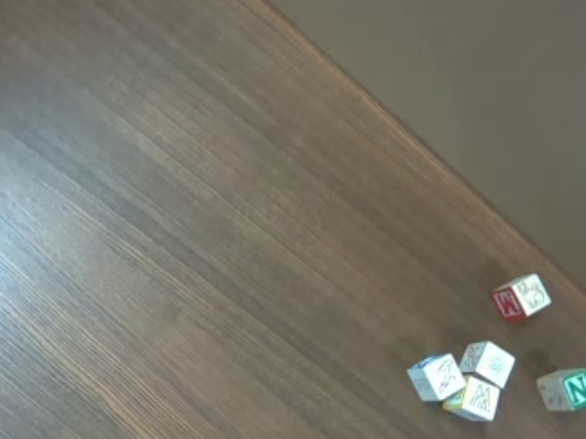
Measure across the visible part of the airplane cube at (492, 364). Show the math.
Real size ~ 3.9 cm
Edges: (465, 352), (508, 371)
Apparent size = sqrt((508 - 465)**2 + (371 - 352)**2) = 47 px
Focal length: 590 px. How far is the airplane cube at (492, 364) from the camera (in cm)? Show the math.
Depth = focal length * real size / apparent size = 590 * 3.9 / 47 = 49.0 cm
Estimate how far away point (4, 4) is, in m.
0.516
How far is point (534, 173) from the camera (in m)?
0.527
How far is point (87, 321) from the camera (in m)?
0.469
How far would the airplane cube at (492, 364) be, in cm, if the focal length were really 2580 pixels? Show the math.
Depth = focal length * real size / apparent size = 2580 * 3.9 / 47 = 214.1 cm
